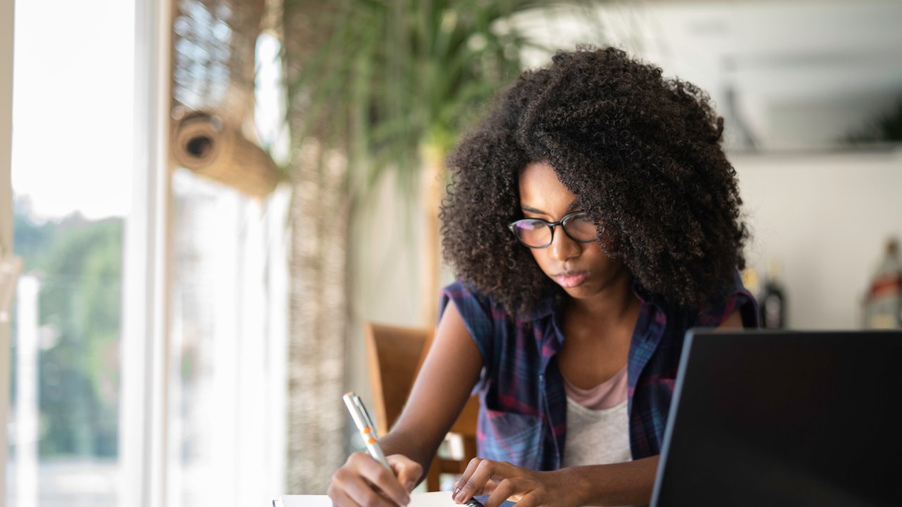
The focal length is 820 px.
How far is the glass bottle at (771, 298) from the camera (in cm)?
296.3
